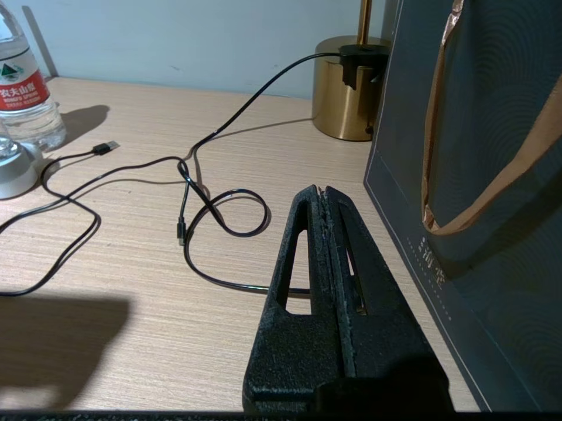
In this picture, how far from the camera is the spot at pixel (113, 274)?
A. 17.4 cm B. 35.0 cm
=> B
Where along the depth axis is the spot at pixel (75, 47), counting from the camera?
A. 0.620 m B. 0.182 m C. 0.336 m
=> A
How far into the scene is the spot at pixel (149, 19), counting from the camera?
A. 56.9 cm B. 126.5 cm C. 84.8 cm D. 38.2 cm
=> A
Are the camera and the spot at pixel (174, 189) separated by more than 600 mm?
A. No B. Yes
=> A
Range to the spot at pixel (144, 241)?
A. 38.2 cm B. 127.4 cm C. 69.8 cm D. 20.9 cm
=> A
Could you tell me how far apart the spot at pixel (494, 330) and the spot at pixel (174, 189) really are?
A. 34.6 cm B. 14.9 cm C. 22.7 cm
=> A
